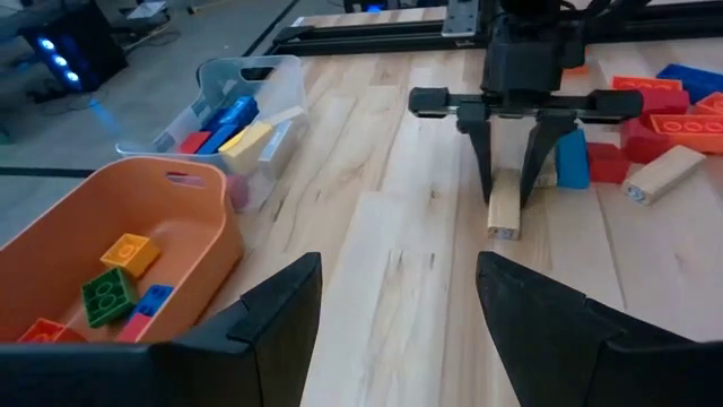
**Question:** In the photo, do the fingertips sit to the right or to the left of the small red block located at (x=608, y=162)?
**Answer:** Left.

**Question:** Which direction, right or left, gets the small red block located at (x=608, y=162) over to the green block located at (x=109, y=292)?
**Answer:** Left.

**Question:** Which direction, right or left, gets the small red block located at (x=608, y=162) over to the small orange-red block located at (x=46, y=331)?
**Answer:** Left.

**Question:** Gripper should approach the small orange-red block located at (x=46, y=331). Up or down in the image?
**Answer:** Down.

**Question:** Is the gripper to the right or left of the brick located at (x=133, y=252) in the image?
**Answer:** Right.

